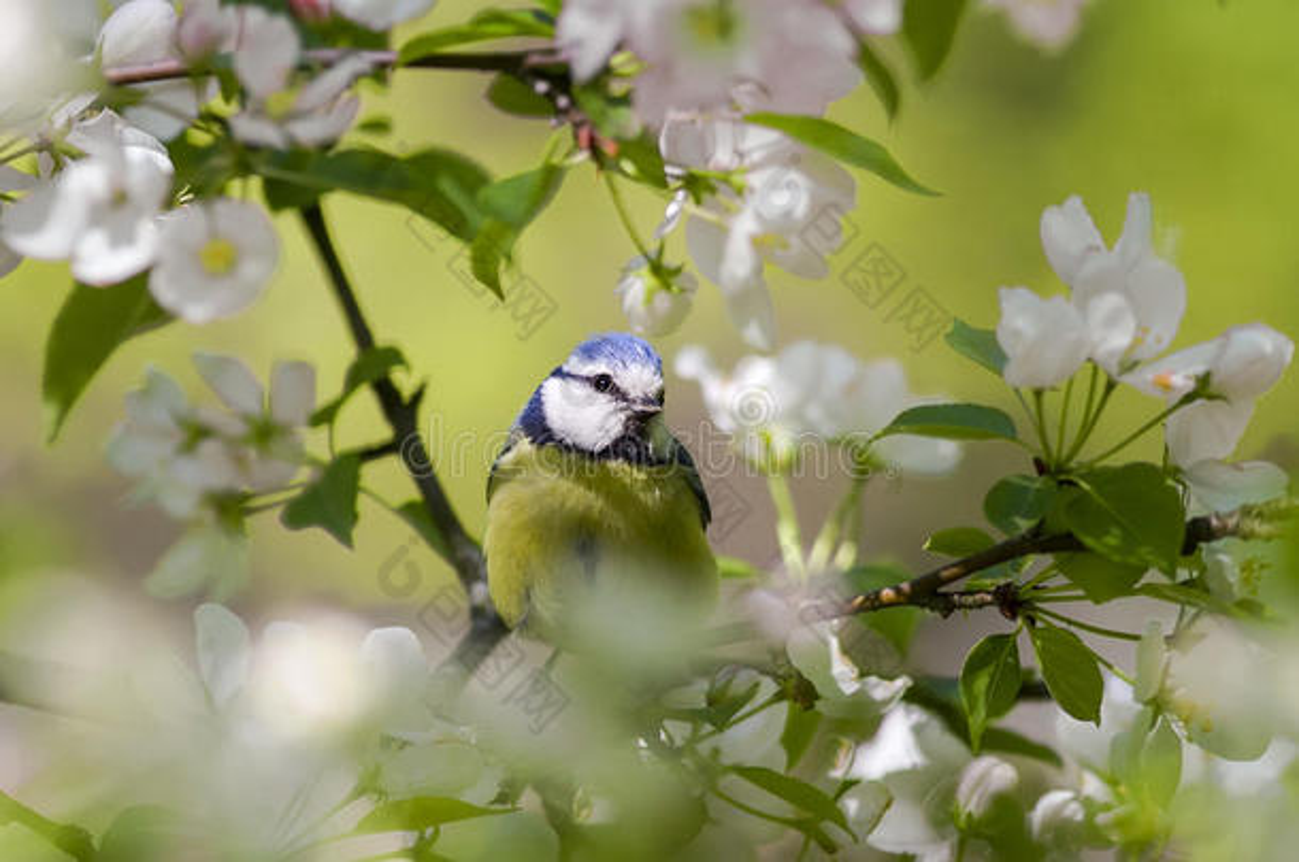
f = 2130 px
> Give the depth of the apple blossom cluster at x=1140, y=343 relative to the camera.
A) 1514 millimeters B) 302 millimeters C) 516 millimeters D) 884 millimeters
C) 516 millimeters
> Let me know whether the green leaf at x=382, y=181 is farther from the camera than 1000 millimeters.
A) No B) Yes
A) No
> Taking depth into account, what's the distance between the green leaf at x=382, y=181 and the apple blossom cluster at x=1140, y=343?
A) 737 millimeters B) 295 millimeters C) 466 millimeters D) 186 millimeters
D) 186 millimeters
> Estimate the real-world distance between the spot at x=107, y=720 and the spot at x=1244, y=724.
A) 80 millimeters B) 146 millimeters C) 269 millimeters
C) 269 millimeters
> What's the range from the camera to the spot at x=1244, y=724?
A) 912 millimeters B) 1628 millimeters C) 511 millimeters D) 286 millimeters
C) 511 millimeters
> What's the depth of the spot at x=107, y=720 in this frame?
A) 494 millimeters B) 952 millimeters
A) 494 millimeters
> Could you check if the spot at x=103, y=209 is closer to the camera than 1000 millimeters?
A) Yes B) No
A) Yes
